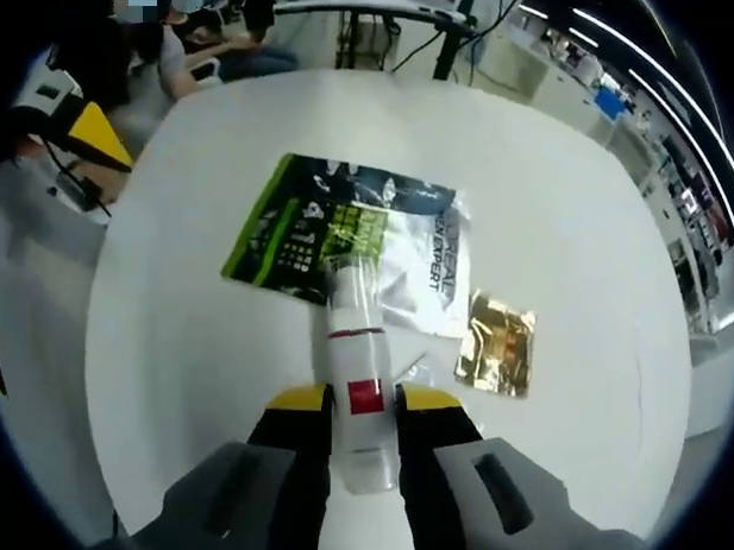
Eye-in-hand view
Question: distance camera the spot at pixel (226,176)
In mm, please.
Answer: 179 mm

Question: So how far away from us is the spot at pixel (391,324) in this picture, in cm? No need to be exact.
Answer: 15 cm

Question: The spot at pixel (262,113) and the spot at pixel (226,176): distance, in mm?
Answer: 105 mm

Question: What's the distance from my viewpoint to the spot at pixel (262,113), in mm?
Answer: 221 mm

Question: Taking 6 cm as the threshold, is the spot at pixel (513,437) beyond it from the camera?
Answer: yes

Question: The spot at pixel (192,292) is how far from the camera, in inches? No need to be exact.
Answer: 5 in

